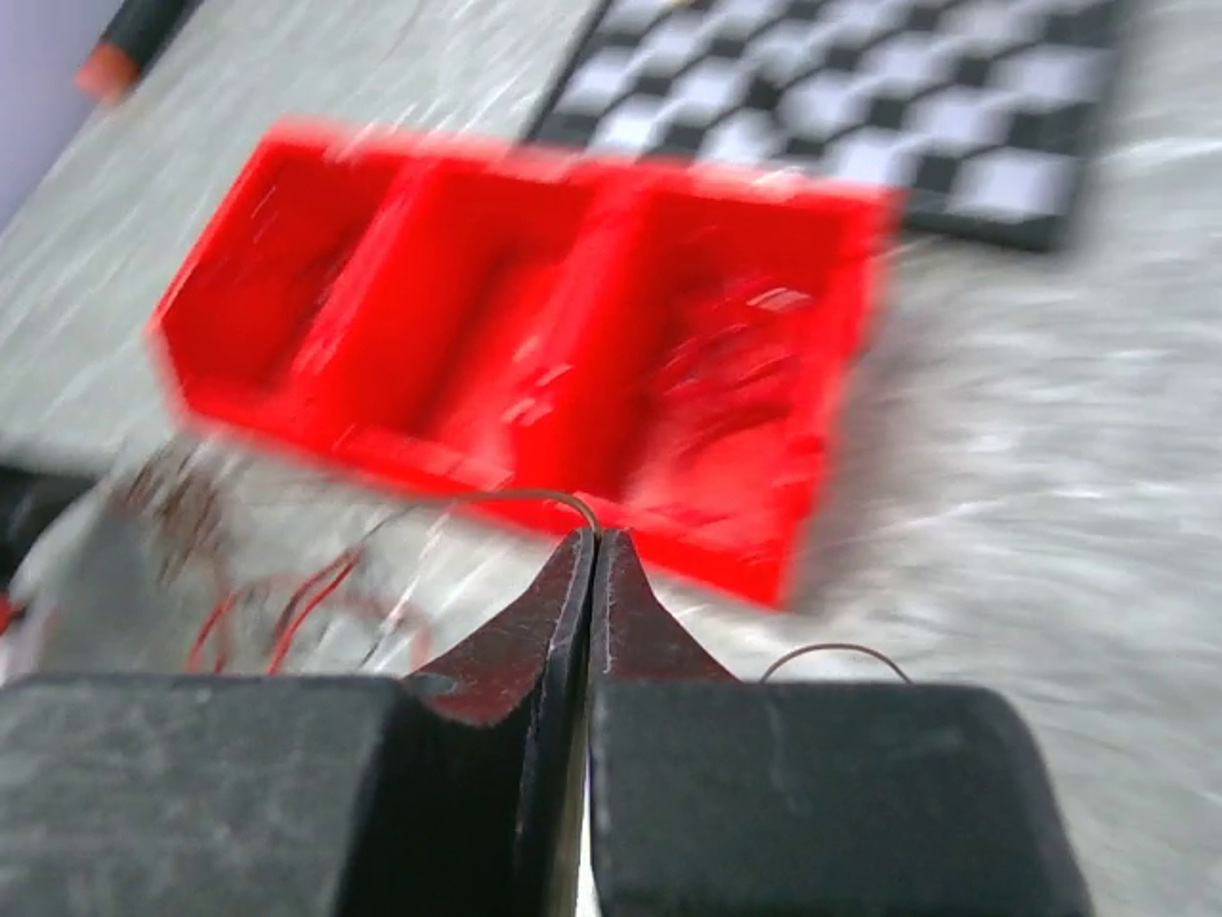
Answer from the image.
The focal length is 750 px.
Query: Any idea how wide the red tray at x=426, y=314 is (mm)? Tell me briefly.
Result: Around 175 mm across.
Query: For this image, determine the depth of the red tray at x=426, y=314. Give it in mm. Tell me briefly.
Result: It's about 416 mm away.
